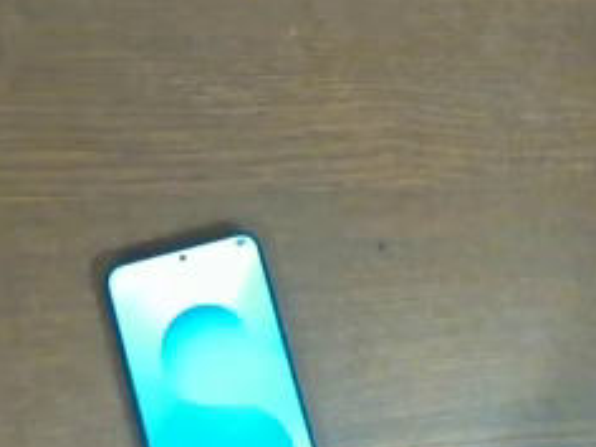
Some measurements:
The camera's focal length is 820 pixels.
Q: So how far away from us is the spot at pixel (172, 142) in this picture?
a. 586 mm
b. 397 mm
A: b
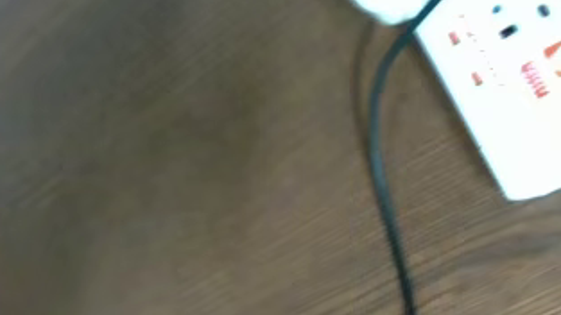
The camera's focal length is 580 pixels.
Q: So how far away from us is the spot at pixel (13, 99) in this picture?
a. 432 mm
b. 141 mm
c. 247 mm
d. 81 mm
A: a
